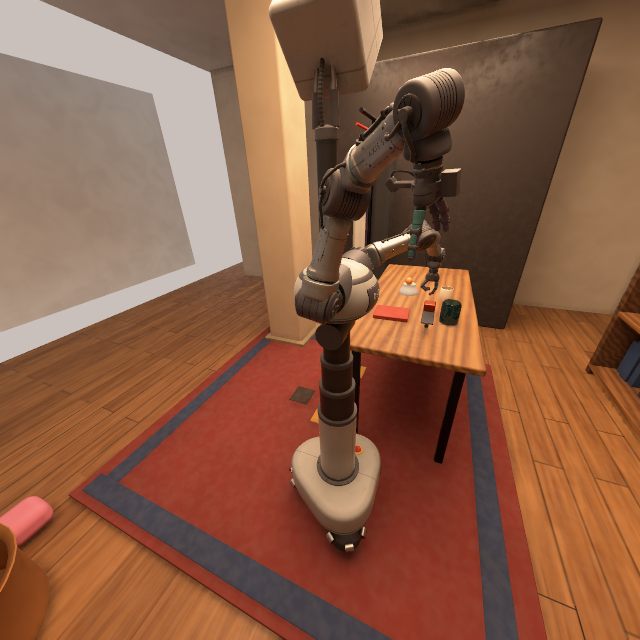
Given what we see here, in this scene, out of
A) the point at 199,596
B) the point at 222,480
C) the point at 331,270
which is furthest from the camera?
the point at 222,480

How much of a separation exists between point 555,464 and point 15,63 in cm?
592.5

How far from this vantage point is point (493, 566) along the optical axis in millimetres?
1069

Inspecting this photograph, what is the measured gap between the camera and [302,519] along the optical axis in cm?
124.9

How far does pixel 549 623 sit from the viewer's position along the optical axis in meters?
0.947

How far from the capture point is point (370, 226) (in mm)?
2673

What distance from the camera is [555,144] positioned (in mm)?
2002

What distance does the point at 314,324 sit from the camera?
2807 millimetres

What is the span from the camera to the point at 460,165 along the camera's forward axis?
2.274 metres

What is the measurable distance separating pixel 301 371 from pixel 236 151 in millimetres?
3340

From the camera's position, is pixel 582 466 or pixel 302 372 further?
pixel 302 372

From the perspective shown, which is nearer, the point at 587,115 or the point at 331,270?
the point at 331,270

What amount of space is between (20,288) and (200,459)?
11.472 feet

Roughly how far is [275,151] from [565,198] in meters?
2.835

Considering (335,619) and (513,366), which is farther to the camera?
(513,366)

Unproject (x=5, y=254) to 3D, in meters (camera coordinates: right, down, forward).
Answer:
(-3.537, -0.737, 3.038)

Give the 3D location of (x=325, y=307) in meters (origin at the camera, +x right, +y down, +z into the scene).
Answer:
(0.012, -0.028, 0.599)

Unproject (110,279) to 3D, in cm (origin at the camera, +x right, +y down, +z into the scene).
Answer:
(-315.1, -60.9, 406.3)

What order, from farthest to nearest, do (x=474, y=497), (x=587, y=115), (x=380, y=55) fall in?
(x=380, y=55), (x=587, y=115), (x=474, y=497)

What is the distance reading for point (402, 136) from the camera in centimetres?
34.1

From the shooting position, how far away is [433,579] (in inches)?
41.21

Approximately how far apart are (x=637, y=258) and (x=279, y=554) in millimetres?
3943

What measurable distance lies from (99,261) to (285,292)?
129.83 inches
